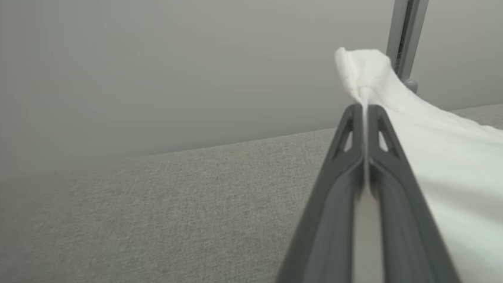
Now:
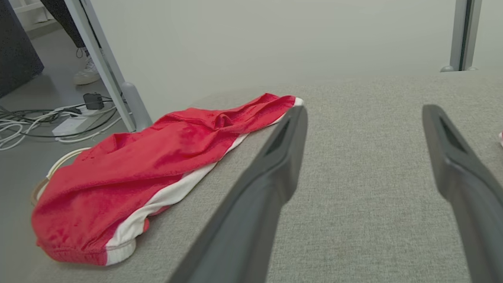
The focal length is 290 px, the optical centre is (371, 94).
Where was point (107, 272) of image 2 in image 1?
out of view
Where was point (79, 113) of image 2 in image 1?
out of view
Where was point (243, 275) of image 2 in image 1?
on the gripper
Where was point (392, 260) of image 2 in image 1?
out of view
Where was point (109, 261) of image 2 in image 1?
out of view
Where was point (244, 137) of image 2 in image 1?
out of view
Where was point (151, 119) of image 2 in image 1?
out of view
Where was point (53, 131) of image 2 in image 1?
out of view
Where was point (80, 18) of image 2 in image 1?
out of view
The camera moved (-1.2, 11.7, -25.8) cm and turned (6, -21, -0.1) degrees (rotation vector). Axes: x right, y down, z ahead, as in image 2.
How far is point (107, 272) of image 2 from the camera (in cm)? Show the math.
In image 1: out of view, so can't triangulate
Depth ≈ 22.6 cm
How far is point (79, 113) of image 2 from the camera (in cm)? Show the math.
In image 1: out of view, so can't triangulate
Depth ≈ 115.1 cm
